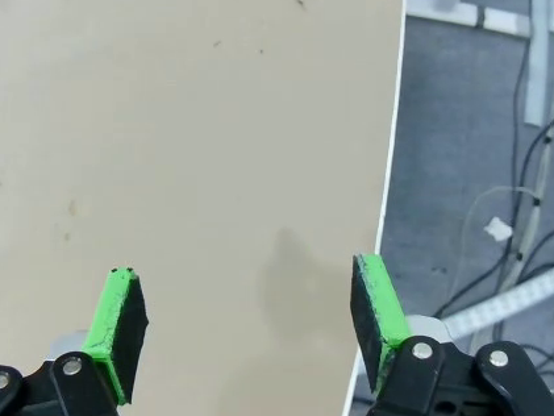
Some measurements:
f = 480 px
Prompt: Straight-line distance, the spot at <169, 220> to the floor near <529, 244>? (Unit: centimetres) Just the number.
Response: 109.8

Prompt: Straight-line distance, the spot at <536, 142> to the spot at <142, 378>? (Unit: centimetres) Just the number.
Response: 116.6

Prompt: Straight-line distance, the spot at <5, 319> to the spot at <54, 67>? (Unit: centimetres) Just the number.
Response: 21.5

